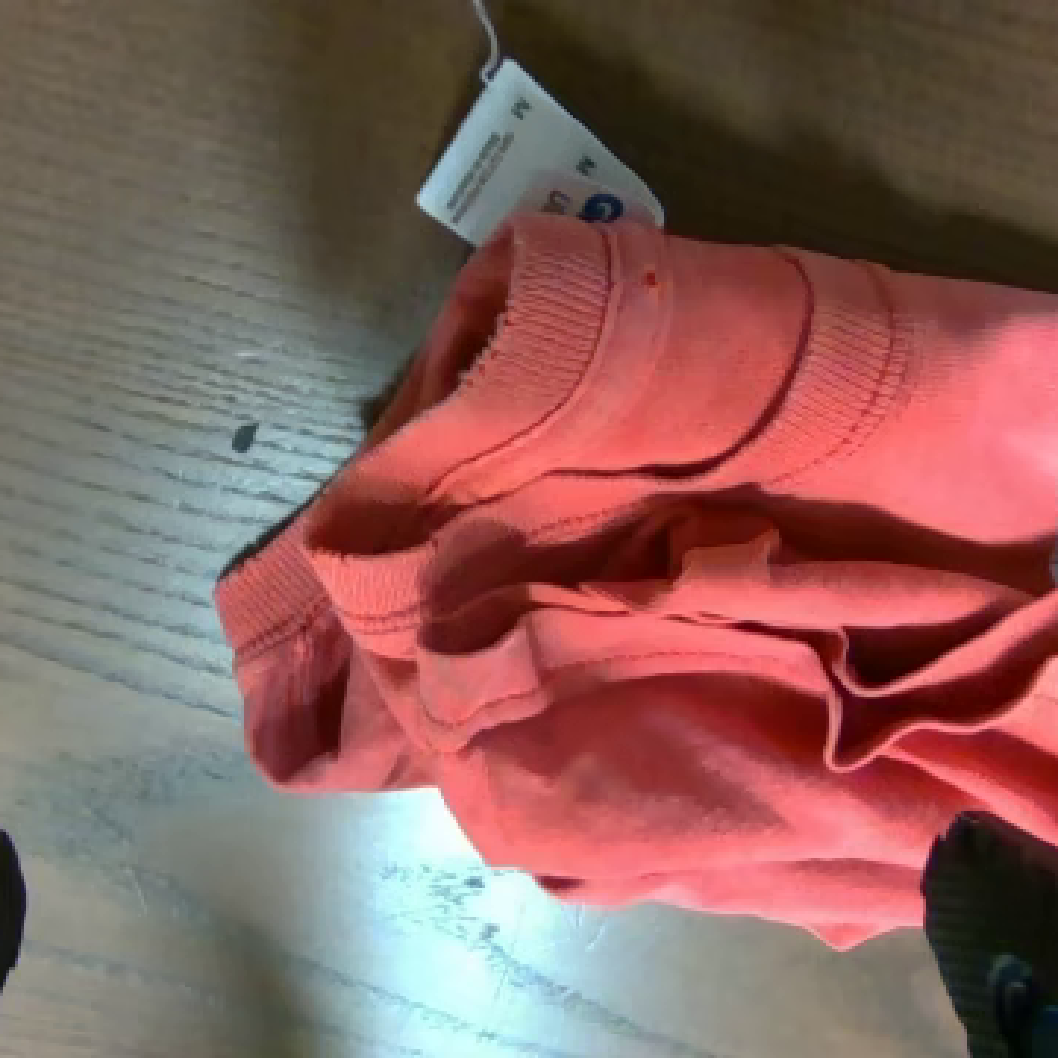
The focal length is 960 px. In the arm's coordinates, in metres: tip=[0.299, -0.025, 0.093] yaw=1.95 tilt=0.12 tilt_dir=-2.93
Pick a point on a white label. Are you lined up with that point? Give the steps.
White label: pixel (521, 160)
Going straight down, the gripper lands at: (463, 608)
Error right in the image ≈ 0.009 m
Error up in the image ≈ 0.069 m
Image right, in the arm's axes = (cos(yaw), sin(yaw)) = (cos(1.95), sin(1.95)) = (-0.370, 0.929)
Image up, in the arm's axes = (-sin(yaw), cos(yaw)) = (-0.929, -0.370)
Move = error right · image right + error up · image up = 0.009 · (-0.370, 0.929) + 0.069 · (-0.929, -0.370) = (-0.067, -0.017) m
New position = tip + move = (0.299, -0.025) + (-0.067, -0.017) = (0.232, -0.042) m
Distance to move = √((-0.067)² + (-0.017)²) = 0.069 m
Lined up (within 0.02 m)? 0.069 ≥ 0.02, so no
